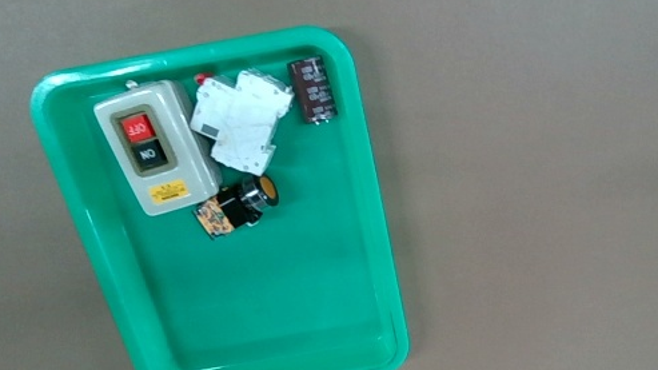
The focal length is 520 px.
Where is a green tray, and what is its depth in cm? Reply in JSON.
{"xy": [278, 306], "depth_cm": 51.0}
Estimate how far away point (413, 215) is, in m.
0.49
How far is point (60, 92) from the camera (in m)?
0.41
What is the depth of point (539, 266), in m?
0.51
